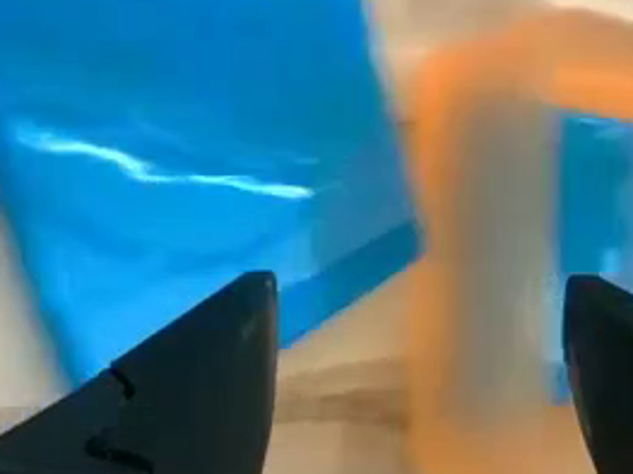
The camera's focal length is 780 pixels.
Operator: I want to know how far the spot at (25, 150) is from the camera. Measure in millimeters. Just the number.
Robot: 203
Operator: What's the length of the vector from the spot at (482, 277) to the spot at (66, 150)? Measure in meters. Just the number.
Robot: 0.155
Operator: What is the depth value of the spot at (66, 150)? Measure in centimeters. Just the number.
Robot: 20.9
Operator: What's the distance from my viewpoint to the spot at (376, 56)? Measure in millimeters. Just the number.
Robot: 278
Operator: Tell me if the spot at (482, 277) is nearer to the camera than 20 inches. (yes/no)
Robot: yes
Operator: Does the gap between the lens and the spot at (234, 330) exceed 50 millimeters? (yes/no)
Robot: yes
